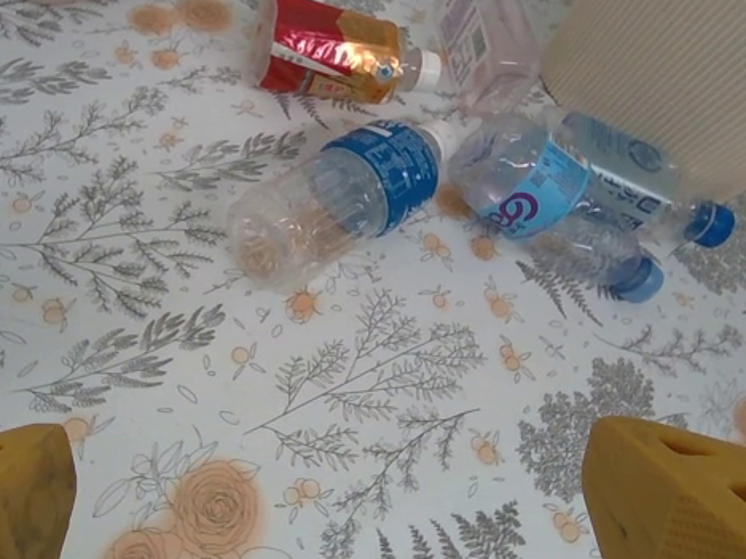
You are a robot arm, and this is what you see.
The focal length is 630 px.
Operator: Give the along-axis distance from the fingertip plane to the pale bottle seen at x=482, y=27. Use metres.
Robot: 0.409 metres
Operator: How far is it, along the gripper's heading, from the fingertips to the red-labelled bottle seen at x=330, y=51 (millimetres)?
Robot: 347 millimetres
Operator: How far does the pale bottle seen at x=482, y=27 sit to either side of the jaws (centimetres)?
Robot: right 11.7 centimetres
